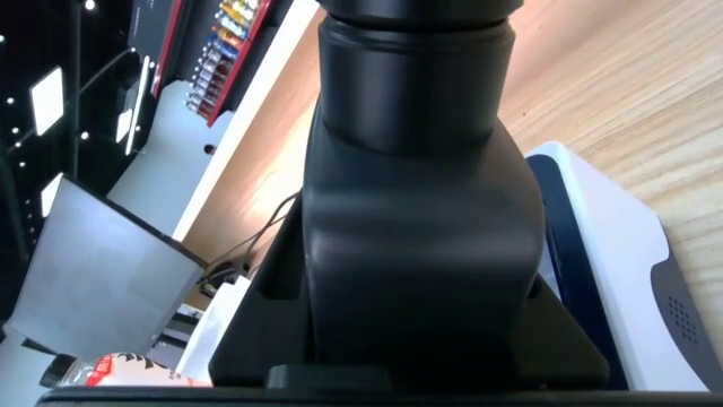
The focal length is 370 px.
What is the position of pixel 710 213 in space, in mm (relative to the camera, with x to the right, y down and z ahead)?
(133, 4, 137)

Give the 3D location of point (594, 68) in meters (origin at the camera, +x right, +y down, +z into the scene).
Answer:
(0.143, -0.082, 0.222)

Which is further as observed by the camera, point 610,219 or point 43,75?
point 43,75

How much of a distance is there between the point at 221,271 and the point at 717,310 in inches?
30.92

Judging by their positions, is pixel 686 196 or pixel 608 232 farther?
pixel 686 196

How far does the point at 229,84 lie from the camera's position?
6.871ft

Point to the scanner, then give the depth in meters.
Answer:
(633, 260), 0.110 meters

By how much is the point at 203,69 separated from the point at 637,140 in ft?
7.443

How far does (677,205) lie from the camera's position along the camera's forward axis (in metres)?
0.148

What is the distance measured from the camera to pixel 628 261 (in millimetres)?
107

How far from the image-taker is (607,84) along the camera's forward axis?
0.208 meters

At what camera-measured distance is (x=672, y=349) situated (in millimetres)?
98

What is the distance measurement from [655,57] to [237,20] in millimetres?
2005

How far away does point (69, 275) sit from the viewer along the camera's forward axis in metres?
0.657

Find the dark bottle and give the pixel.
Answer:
(412, 226)

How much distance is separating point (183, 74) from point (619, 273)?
2491mm

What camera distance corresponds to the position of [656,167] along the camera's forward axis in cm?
16.2

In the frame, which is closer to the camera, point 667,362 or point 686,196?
point 667,362

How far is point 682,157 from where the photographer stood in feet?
0.507
